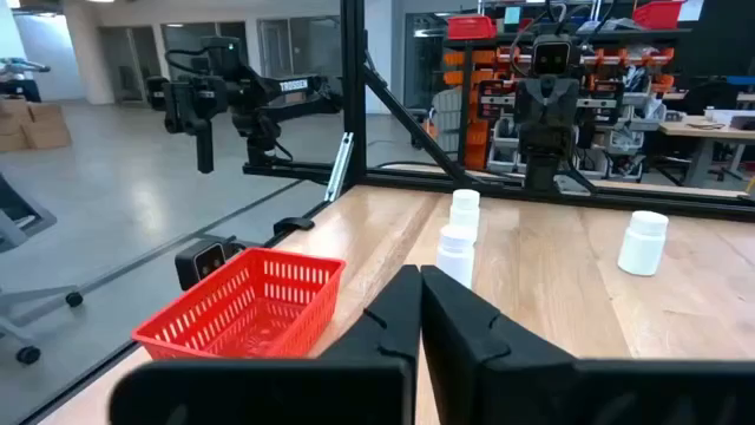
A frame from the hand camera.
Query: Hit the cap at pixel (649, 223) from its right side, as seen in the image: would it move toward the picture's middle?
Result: yes
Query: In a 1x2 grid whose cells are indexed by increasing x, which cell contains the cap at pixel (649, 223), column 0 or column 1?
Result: column 1
